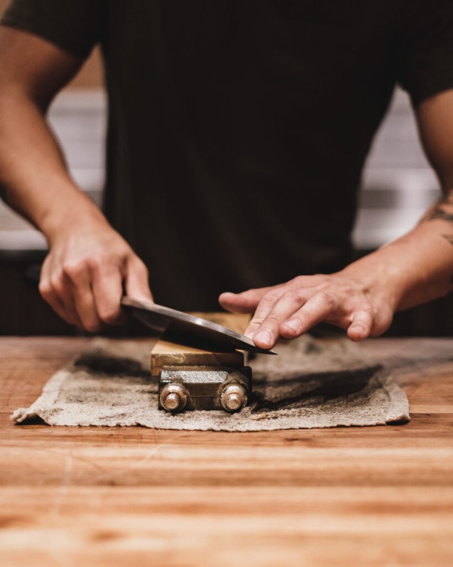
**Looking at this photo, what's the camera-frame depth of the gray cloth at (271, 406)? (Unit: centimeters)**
Its depth is about 61.6 centimeters.

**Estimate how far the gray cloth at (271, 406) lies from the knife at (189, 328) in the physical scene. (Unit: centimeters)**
Just about 9.4 centimeters.

